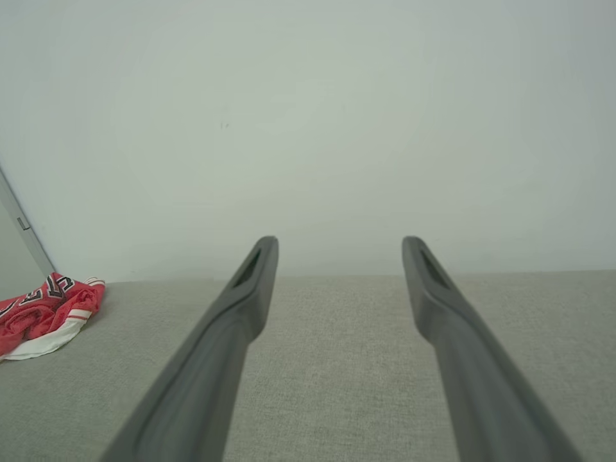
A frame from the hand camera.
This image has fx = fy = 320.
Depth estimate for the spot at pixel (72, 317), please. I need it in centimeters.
Approx. 46.3 cm.
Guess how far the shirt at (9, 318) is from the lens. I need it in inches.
Approx. 17.9 in.
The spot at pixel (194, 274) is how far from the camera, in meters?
Approx. 0.794 m.
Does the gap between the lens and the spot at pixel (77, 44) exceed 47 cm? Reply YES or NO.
YES.
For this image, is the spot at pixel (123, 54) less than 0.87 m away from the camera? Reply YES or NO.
YES.
